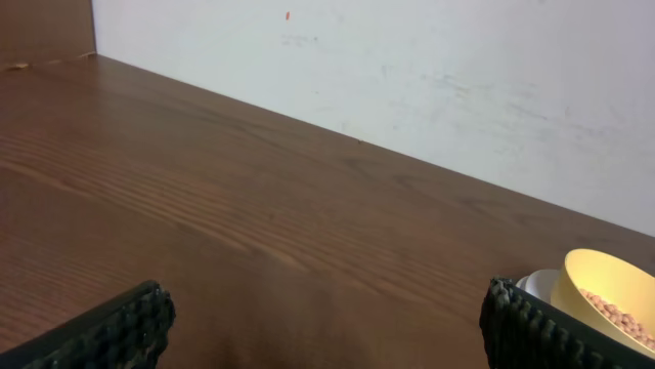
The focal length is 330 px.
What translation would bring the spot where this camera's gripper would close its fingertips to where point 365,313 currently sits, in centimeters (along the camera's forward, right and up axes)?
(20.1, 3.3, -8.1)

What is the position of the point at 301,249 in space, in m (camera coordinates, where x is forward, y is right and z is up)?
(0.341, -0.029, -0.066)

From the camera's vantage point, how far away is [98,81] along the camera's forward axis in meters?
0.53

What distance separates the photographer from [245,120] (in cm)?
55.4

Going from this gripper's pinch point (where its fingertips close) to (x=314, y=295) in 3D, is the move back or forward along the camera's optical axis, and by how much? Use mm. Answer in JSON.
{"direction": "forward", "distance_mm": 203}

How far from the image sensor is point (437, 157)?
2.005ft

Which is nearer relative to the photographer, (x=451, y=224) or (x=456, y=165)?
(x=451, y=224)

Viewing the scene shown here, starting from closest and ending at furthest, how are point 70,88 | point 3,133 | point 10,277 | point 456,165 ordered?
point 10,277
point 3,133
point 70,88
point 456,165

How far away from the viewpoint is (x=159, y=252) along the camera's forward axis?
0.29 meters

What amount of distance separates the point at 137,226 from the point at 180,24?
0.42 m

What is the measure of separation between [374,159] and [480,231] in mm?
198

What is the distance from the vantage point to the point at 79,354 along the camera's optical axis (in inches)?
2.56

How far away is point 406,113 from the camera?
22.89 inches

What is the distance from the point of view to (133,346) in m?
0.08

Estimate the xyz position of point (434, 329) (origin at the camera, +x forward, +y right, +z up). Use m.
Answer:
(0.301, 0.095, -0.131)

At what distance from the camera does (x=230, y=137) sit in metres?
0.49

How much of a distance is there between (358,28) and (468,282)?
16.06 inches

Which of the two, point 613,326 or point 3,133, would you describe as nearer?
point 613,326

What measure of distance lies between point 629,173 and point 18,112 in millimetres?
923

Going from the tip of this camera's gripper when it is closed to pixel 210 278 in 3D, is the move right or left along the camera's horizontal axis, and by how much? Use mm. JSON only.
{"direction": "left", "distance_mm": 102}

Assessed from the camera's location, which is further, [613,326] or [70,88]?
[70,88]

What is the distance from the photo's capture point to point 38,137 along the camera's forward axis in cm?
37.8

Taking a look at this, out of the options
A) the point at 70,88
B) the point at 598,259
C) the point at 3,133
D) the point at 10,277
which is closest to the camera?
the point at 10,277

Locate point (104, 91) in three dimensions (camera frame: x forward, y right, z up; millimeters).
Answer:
(510, -348, 144)

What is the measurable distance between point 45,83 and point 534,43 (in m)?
0.73

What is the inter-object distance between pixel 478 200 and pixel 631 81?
289 millimetres

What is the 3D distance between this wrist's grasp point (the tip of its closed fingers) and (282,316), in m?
0.20
